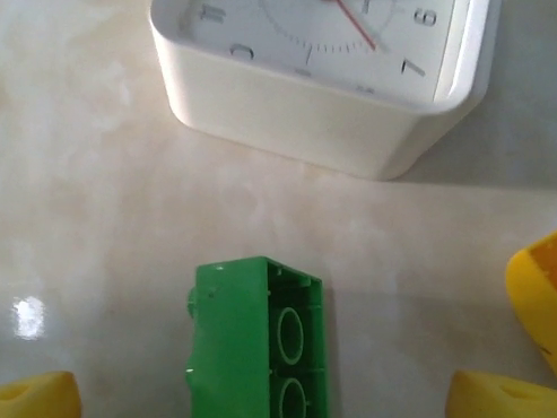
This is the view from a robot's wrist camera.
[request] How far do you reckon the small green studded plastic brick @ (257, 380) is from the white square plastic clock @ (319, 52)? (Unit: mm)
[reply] Between the small green studded plastic brick @ (257, 380) and the white square plastic clock @ (319, 52), the distance is 87 millimeters.
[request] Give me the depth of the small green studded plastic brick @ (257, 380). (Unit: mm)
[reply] The small green studded plastic brick @ (257, 380) is at a depth of 89 millimeters.
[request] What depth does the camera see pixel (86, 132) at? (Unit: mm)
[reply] In camera coordinates, pixel (86, 132) has a depth of 140 millimeters.
